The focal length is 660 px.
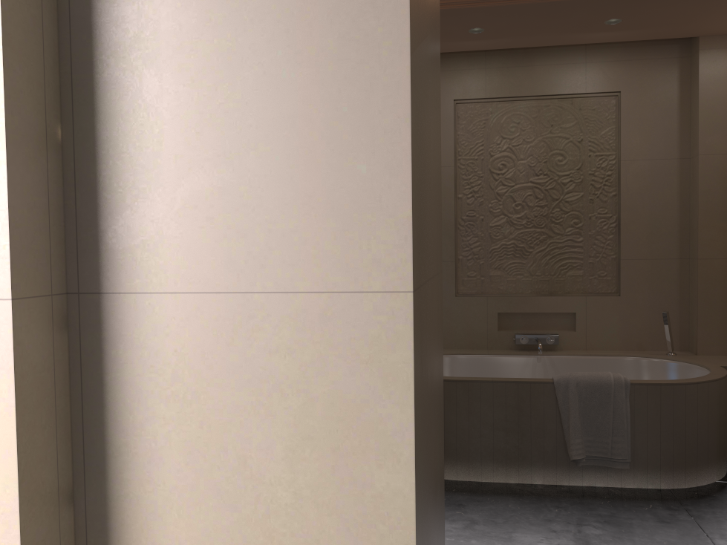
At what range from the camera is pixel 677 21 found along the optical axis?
12.3 feet

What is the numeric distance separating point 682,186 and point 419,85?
12.4 feet

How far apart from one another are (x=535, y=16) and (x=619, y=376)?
1.99 meters

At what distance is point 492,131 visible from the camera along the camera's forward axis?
4.42 m

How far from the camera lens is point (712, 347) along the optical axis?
13.3 ft

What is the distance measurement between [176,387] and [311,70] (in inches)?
17.9

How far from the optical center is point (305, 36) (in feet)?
2.77

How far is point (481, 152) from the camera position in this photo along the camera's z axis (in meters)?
4.43

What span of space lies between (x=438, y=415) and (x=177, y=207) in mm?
764

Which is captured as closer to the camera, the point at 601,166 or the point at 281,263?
the point at 281,263

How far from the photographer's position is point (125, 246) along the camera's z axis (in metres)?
0.90

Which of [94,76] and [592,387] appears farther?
[592,387]

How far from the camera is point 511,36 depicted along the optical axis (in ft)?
13.0

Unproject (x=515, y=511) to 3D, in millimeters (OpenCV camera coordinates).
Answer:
(705, 1105, 3036)

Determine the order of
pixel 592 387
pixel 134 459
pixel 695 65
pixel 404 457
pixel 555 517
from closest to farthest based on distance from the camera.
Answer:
pixel 404 457
pixel 134 459
pixel 555 517
pixel 592 387
pixel 695 65

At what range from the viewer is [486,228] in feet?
14.6

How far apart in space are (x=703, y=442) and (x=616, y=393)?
0.53m

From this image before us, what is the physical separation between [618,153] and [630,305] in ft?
3.26

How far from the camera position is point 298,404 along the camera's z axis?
863 millimetres

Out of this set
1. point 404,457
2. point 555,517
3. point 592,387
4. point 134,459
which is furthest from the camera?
point 592,387

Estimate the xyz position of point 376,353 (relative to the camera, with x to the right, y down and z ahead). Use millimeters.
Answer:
(17, 103, 844)

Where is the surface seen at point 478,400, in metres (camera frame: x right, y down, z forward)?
(0.60, 0.67, 3.42)

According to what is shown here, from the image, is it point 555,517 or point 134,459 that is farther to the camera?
point 555,517
